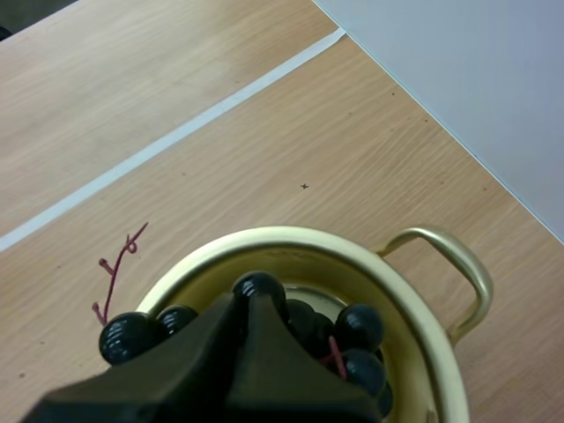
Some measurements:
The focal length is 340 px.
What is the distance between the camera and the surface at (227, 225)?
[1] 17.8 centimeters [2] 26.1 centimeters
[2] 26.1 centimeters
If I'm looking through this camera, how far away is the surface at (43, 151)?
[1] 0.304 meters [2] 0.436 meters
[1] 0.304 meters
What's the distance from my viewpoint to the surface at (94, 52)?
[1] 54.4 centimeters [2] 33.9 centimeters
[2] 33.9 centimeters
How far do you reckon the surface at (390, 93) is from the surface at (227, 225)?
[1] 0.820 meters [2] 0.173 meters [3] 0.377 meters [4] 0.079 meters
[2] 0.173 meters
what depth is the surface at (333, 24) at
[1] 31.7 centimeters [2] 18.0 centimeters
[1] 31.7 centimeters
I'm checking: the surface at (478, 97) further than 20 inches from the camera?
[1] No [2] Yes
[1] No
